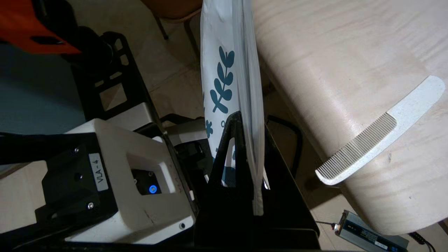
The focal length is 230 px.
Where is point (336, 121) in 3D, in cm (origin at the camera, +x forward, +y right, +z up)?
(25.7, 12.7, 0.3)

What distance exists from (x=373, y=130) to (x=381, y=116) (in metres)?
0.019

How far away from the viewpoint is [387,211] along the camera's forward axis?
231 mm

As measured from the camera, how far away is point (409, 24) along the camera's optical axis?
26.3 cm

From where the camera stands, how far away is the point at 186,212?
419mm

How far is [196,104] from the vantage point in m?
1.149

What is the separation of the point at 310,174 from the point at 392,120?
779 millimetres

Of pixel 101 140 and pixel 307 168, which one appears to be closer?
pixel 101 140

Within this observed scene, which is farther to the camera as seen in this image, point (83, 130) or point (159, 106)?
point (159, 106)

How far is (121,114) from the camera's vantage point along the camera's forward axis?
1.682ft

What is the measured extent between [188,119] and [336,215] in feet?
2.323

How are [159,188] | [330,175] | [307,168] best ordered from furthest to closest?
[307,168], [159,188], [330,175]

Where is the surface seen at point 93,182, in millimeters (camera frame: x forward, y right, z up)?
(221, -129, -57)

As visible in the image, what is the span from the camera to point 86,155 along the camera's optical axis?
230 mm

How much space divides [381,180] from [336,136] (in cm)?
6.1

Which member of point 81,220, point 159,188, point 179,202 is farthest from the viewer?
point 159,188

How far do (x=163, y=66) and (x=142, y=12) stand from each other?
0.418 meters

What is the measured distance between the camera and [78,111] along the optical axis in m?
1.093

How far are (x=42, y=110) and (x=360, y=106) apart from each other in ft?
3.848

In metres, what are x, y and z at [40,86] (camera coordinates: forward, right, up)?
(0.867, -0.712, 0.145)

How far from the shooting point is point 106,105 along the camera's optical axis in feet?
1.823

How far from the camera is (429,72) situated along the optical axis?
0.247m

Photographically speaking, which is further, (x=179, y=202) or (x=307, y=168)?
(x=307, y=168)
